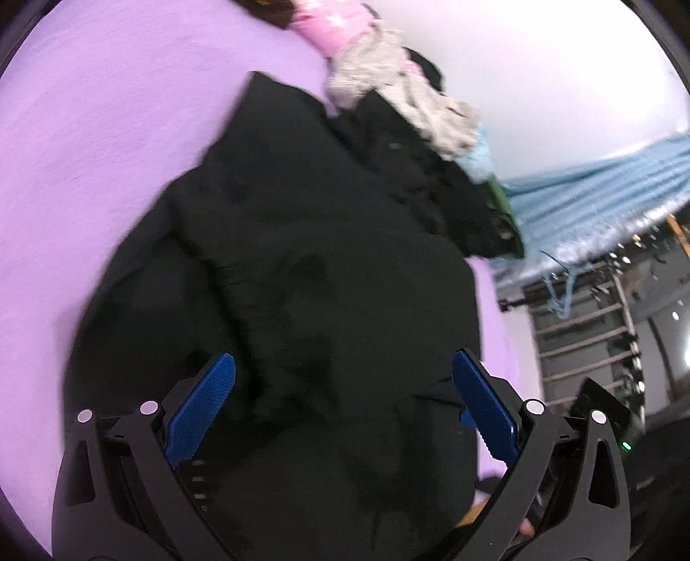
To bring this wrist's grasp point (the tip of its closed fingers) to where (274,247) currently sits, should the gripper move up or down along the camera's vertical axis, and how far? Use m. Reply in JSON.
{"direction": "up", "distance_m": 0.061}

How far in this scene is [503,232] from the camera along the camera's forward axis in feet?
3.413

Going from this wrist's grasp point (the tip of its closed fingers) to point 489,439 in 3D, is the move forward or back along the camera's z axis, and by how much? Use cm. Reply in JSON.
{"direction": "back", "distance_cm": 6.6}

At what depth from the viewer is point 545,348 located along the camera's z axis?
1057 mm

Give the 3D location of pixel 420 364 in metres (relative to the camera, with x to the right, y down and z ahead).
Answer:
(0.092, 0.094, 0.290)

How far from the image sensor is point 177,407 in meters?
0.063

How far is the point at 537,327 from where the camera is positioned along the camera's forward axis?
44.32 inches

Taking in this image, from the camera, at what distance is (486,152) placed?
0.819 m

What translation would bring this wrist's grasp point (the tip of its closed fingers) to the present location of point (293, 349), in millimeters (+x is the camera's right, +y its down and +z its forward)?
(-34, 13, 56)

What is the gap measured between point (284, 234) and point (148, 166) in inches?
4.90

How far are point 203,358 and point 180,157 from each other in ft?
0.523

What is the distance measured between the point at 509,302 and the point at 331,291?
100.8 cm

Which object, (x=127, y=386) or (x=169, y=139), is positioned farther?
(x=169, y=139)

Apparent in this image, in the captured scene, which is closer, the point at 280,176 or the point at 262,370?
the point at 262,370

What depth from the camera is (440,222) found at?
1.528ft

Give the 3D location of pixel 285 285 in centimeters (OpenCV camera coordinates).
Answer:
(-4.2, 0.2, 20.0)

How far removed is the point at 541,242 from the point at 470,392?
1.394 m

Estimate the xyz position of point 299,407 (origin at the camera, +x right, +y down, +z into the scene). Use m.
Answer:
(-0.030, 0.089, 0.177)

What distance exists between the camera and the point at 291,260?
7.91 inches

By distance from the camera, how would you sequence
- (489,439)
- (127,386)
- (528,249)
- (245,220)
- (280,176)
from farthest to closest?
(528,249), (280,176), (245,220), (127,386), (489,439)

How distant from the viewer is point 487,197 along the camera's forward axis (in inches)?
40.72

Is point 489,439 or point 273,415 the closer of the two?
point 489,439

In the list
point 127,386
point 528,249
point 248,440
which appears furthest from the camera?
point 528,249

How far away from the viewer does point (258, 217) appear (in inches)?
7.49

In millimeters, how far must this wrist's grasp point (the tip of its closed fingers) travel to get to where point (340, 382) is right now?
90

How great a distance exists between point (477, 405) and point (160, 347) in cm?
15.6

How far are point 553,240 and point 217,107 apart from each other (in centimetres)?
143.1
